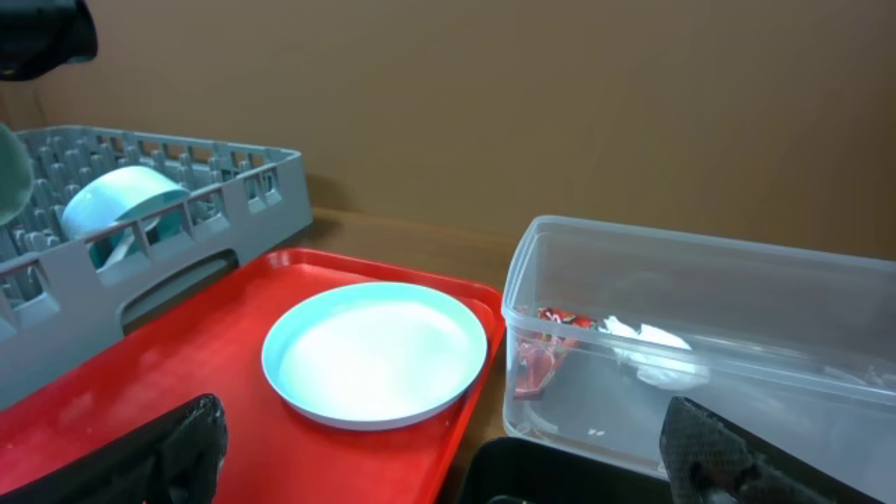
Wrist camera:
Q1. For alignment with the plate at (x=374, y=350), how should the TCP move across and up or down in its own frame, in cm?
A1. left 6.2cm; down 17.2cm

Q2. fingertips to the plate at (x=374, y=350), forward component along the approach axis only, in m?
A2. 0.252m

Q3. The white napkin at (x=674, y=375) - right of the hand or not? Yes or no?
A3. yes

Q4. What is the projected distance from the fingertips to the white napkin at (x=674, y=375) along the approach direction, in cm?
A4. 13.3cm

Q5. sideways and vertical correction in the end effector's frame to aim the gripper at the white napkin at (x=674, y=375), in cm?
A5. right 13.0cm; down 10.0cm

